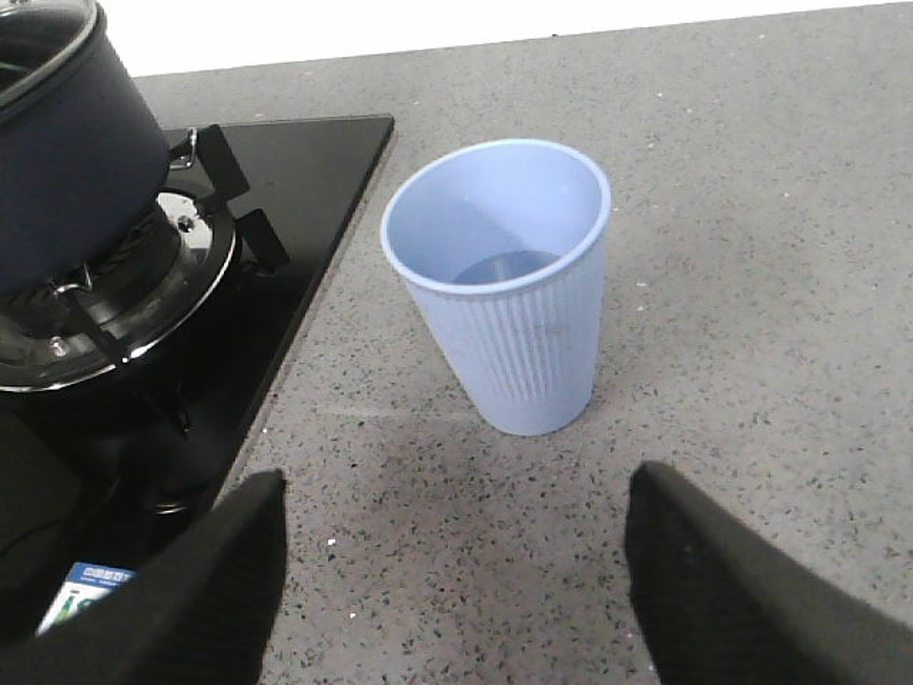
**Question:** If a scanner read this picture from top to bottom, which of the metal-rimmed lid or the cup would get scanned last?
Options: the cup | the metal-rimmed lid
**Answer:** the cup

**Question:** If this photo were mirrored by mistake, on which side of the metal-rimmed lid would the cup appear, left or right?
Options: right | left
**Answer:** left

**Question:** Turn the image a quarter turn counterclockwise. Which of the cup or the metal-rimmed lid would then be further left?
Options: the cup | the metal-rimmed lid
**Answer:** the metal-rimmed lid

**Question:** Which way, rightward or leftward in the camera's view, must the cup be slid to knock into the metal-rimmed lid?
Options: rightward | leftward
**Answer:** leftward

